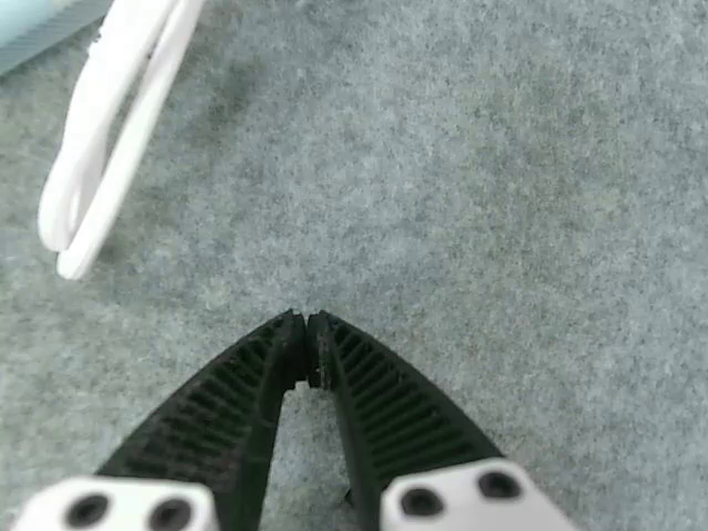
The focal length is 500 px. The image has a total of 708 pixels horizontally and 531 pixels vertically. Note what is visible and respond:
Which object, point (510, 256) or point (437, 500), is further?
point (510, 256)

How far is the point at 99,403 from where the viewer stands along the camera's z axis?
0.125 meters

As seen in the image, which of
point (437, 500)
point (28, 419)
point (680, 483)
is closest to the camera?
point (437, 500)

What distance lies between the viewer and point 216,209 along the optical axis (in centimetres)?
13.3

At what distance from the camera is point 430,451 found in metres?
0.087

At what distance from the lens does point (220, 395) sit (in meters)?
0.102

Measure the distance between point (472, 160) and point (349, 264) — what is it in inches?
1.92

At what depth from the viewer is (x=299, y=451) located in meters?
0.133

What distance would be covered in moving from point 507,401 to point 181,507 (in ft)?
0.335

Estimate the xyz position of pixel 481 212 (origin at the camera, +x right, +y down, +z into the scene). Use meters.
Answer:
(0.040, -0.014, 0.149)

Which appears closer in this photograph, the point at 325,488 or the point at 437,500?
the point at 437,500

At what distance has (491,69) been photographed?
0.150 m

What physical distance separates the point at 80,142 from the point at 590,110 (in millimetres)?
141

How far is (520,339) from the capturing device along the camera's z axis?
149 millimetres

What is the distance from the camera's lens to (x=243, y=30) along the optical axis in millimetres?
136

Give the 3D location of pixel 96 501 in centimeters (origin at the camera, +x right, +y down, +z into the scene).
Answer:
(-3.7, 3.5, 7.4)

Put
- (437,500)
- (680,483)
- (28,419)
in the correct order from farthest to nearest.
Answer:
1. (680,483)
2. (28,419)
3. (437,500)

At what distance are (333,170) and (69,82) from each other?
71 millimetres

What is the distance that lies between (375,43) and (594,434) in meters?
0.133

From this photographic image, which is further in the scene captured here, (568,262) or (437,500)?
(568,262)

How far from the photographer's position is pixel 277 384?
0.361ft

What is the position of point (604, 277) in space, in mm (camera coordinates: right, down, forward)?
(79, 5, 155)

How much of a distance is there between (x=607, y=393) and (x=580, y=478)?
0.088 ft
